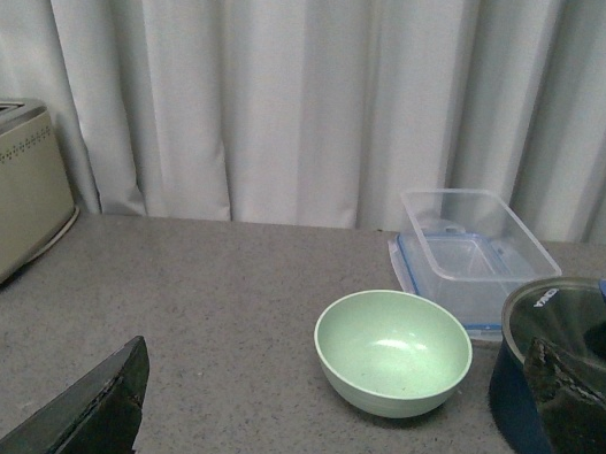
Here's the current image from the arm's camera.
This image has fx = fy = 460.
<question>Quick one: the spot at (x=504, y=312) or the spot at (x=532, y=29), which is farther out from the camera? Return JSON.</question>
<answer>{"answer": "spot at (x=532, y=29)"}</answer>
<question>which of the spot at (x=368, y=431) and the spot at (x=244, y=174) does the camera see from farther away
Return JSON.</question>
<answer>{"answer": "spot at (x=244, y=174)"}</answer>
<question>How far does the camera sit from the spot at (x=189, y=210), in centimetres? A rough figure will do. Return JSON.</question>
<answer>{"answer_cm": 70}</answer>
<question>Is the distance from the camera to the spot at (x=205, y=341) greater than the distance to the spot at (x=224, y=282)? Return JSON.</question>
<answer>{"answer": false}</answer>
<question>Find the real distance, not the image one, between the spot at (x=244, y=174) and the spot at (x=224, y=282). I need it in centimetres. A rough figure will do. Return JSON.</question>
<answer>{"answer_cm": 17}</answer>
